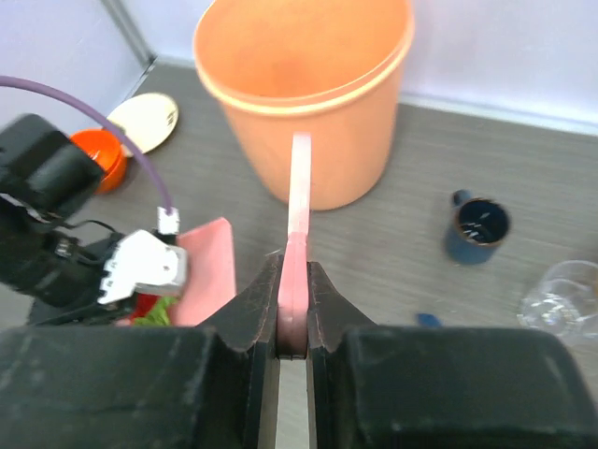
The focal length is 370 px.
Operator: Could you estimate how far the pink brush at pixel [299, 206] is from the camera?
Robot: 16 cm or so.
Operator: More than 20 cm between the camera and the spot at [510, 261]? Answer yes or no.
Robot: Yes
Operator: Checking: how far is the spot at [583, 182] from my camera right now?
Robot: 51 cm.
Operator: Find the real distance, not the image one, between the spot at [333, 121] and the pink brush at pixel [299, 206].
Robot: That's roughly 23 cm.
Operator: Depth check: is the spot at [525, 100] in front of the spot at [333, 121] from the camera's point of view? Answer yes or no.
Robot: No
